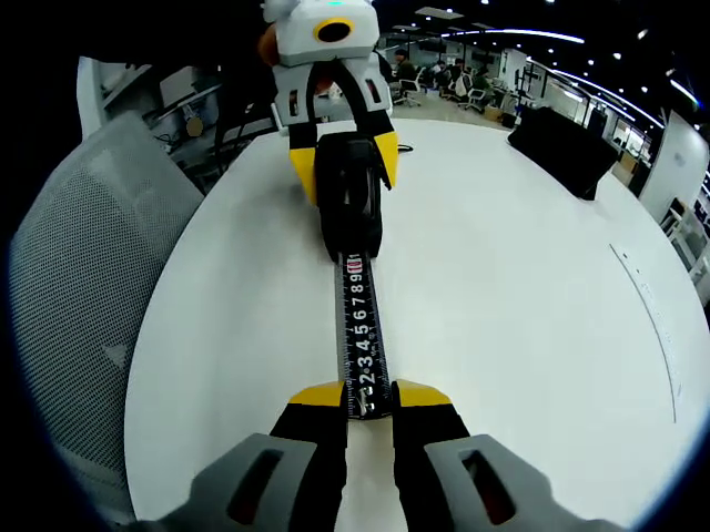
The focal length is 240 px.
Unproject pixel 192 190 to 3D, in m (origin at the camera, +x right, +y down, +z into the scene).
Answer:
(-0.255, -0.121, 0.266)

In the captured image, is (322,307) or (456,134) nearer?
(322,307)

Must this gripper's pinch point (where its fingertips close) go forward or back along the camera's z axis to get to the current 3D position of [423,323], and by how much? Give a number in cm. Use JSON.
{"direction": "forward", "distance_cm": 2.2}

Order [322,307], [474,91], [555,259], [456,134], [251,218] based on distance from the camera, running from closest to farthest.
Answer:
1. [322,307]
2. [555,259]
3. [251,218]
4. [456,134]
5. [474,91]

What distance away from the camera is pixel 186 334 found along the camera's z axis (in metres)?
0.143

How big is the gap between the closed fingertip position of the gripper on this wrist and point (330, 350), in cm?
3.1

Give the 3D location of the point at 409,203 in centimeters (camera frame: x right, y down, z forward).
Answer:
(4.7, -7.1, 23.3)

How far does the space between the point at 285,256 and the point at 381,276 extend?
82mm

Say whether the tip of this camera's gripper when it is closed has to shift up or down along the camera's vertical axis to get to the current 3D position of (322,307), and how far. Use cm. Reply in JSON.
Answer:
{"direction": "up", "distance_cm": 3.7}

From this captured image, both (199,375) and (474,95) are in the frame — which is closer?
(199,375)

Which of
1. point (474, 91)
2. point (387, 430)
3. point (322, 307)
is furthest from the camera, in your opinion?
point (474, 91)

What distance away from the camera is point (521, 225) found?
210mm

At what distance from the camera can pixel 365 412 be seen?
10.4 cm

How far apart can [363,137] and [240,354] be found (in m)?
0.170

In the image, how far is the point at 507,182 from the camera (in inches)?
10.67

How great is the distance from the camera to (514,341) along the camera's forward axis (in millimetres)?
134

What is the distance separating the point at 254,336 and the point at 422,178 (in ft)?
0.810

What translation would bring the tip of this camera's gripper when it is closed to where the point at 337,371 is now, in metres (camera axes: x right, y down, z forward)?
(-0.020, -0.003, 0.004)

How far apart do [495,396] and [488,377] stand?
0.044ft

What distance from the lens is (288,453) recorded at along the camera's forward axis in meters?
0.048

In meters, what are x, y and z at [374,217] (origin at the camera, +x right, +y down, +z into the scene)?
(0.007, -0.038, 0.161)

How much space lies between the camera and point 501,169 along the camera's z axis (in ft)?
0.984

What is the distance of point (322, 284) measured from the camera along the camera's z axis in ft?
0.561

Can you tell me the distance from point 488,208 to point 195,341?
304 millimetres

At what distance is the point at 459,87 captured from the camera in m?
3.225

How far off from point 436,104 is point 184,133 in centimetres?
424.3
